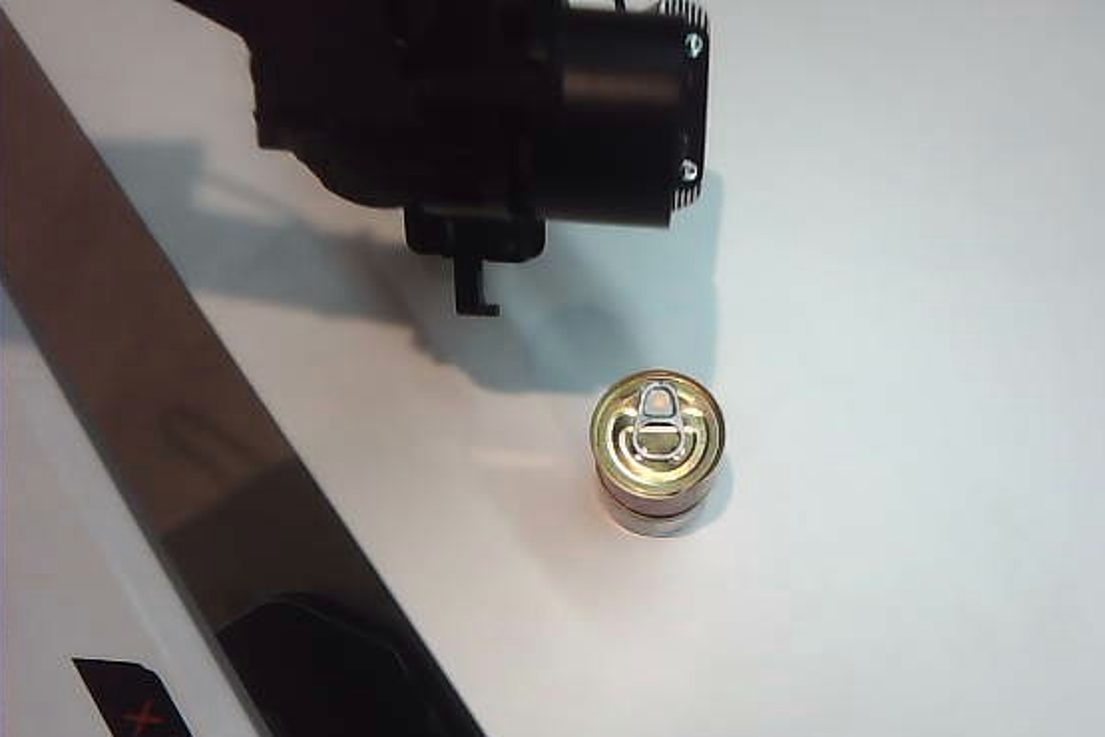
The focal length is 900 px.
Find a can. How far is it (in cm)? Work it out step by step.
Pixel: (656, 423)
Opposite edges: (592, 451), (721, 451)
Apparent size = 721 - 592 = 129 px
Actual size: about 5.1 cm
Depth = focal length * actual size / apparent size = 900 * 5.1 / 129 = 35.6 cm
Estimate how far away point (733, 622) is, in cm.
41.0
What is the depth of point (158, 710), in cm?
39.3
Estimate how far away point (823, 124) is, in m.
0.484
